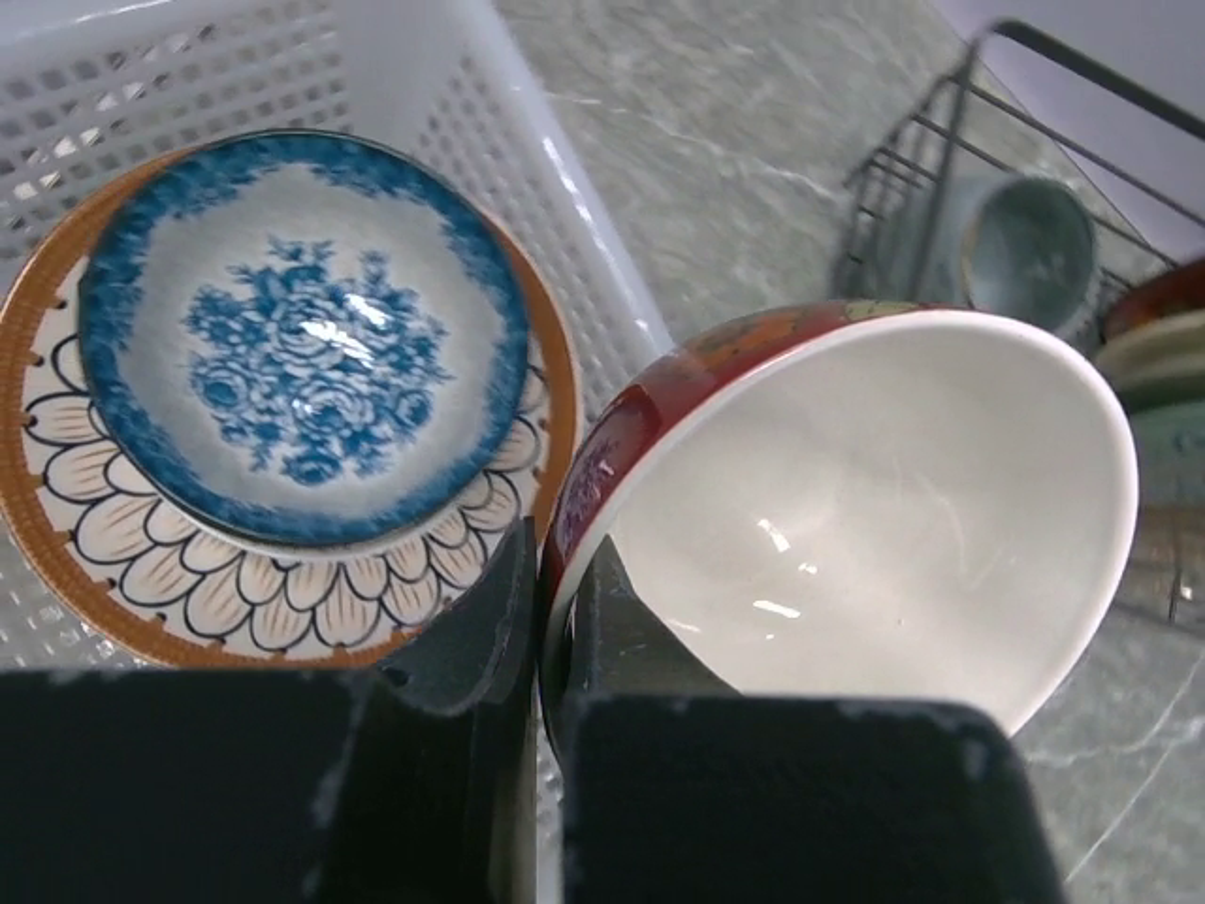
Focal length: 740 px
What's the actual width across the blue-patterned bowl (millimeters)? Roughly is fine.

116

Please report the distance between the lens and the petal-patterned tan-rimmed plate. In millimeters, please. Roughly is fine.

265

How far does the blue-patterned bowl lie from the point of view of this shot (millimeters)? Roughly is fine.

242

